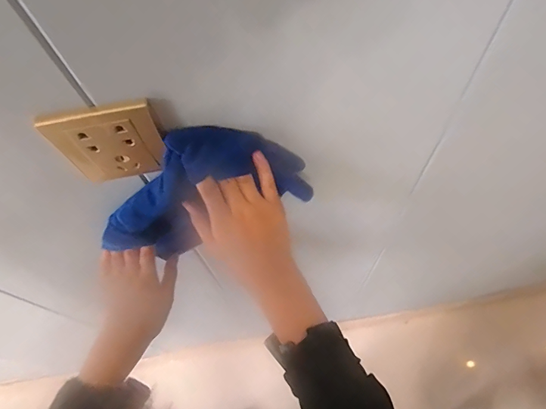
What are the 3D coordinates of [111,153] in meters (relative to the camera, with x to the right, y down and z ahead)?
(-0.138, -0.043, 0.347)

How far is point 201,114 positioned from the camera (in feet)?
1.094

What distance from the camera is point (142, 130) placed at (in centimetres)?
32.9

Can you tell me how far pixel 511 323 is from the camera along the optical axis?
4.383 feet

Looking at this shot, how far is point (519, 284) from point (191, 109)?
4.747 feet

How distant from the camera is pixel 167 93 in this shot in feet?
1.033

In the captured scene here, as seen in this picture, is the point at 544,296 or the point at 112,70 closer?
the point at 112,70

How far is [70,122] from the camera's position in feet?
1.019

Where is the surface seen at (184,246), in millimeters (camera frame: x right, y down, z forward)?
(-111, 53, 504)

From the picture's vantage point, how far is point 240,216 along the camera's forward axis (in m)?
0.383

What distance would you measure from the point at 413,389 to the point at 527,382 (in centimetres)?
40.4

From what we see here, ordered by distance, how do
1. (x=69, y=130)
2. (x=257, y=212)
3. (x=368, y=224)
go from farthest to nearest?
(x=368, y=224) > (x=257, y=212) > (x=69, y=130)

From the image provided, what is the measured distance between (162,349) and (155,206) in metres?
1.030

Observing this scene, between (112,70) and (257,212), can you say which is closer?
(112,70)

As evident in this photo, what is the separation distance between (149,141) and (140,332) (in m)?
0.265

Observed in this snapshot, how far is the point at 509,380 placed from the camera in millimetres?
1361

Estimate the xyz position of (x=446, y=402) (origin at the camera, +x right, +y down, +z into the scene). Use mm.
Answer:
(550, 632, 1264)

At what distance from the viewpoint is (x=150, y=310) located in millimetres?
501

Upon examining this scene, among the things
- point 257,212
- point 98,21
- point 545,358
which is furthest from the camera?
point 545,358

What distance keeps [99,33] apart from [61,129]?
81mm

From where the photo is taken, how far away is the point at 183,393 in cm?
162.4

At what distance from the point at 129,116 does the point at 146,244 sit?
0.184 m

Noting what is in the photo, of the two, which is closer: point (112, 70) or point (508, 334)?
point (112, 70)
